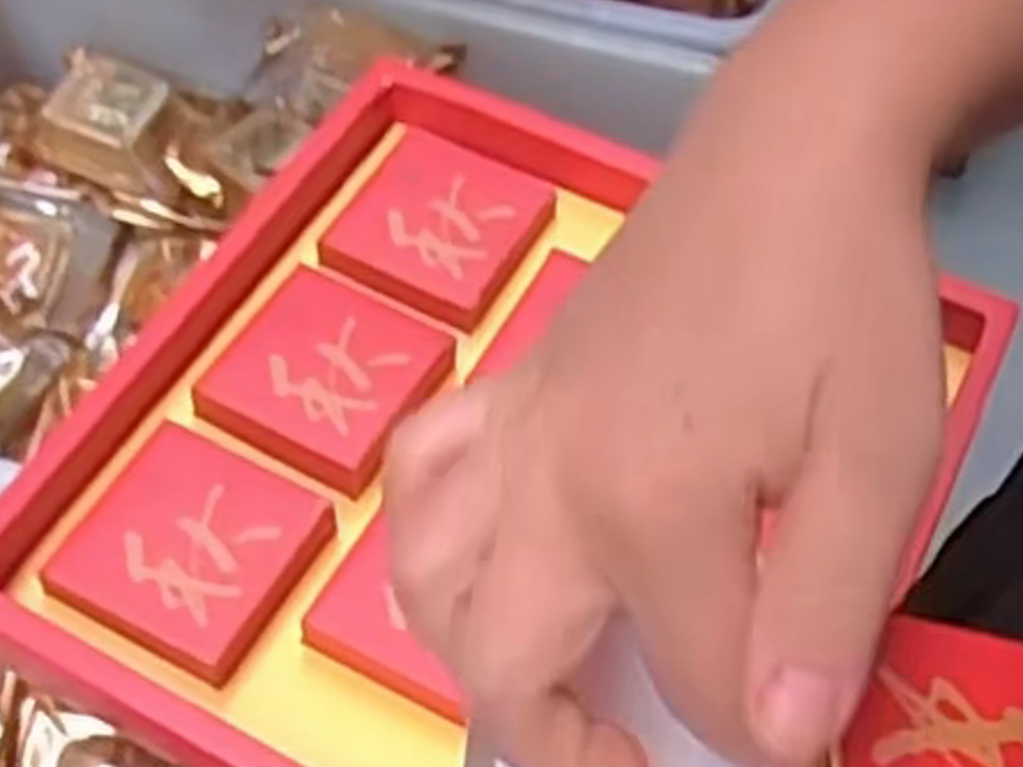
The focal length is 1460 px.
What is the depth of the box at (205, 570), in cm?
59.4
